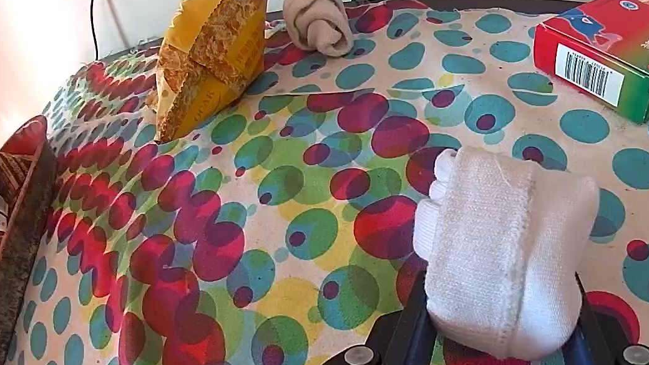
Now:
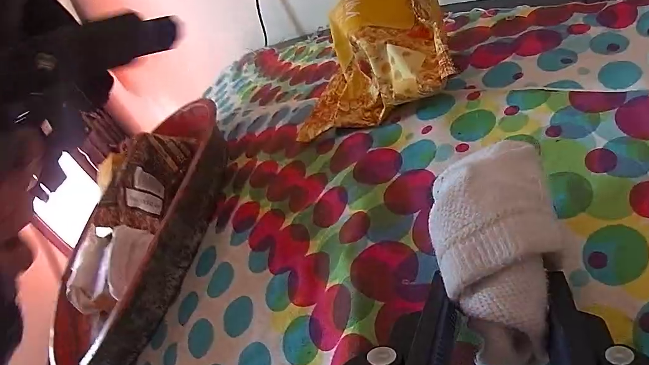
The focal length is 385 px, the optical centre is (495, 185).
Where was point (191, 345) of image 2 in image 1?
[33, 349]
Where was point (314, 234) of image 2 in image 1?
[110, 235]
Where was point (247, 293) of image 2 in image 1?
[67, 294]
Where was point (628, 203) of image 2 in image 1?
[328, 188]
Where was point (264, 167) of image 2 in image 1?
[81, 180]
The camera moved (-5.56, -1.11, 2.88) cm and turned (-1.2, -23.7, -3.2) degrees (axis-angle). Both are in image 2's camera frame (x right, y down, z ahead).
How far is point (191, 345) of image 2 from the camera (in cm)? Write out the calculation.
Match in image 1: (33, 349)
Lens distortion: too large to triangulate
Depth ≈ 15.7 cm
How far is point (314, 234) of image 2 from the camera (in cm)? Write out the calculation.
Match in image 1: (110, 235)
Lens distortion: too large to triangulate
Depth ≈ 18.3 cm
